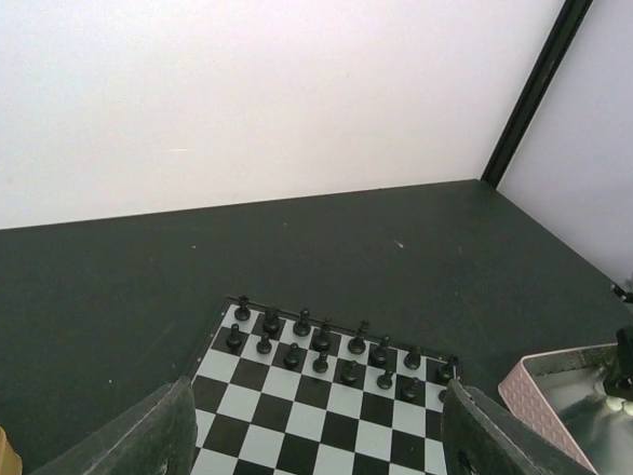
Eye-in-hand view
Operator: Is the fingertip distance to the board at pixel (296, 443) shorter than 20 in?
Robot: Yes
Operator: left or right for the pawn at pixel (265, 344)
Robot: left
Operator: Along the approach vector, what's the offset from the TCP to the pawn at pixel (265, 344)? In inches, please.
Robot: 10.9
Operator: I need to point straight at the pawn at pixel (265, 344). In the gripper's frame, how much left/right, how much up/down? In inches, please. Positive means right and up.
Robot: -2.3, -7.4
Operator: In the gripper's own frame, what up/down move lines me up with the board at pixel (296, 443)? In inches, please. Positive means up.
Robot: -8.9
